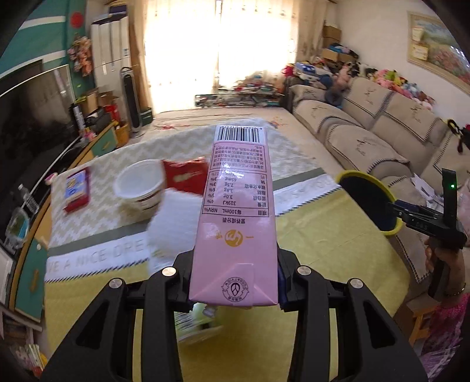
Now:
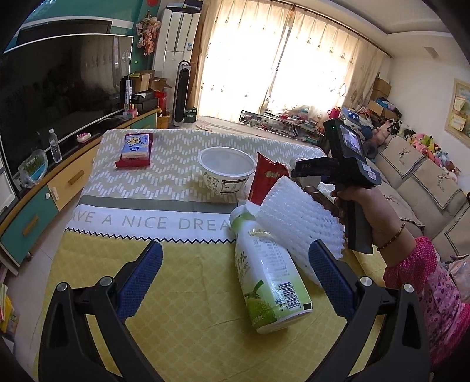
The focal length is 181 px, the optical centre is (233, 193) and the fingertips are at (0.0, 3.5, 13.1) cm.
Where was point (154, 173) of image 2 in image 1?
[93, 208]
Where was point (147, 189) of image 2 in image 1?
[89, 226]
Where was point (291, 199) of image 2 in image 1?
[174, 213]
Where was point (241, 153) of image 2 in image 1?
[156, 162]
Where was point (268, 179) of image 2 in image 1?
[178, 183]
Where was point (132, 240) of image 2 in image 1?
[85, 277]
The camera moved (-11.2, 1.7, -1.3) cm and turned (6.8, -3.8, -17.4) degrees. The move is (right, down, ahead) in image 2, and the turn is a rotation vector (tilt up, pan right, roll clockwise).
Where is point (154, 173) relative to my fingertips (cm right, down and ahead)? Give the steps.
Same point in image 1: (93, 208)
Lens distortion: too large to triangulate
Depth by eye ≈ 30.2 cm
Right of the camera ≈ -14.2 cm
Down from the camera ≈ -3.7 cm
From the fingertips = (right, down, depth) - fingertips = (-14.2, -3.7, 30.2) - (0.0, 3.5, 13.1) = (-14.2, -7.2, 17.1) cm
Between the fingers? no
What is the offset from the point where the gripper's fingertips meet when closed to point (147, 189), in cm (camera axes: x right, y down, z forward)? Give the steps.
Same point in image 1: (89, 226)
Lens distortion: too large to triangulate
Depth by eye ≈ 26.8 cm
Right of the camera ≈ -13.8 cm
Down from the camera ≈ -0.6 cm
From the fingertips = (right, down, depth) - fingertips = (-13.8, -0.6, 26.8) - (0.0, 3.5, 13.1) = (-13.8, -4.1, 13.7) cm
Between the fingers? no
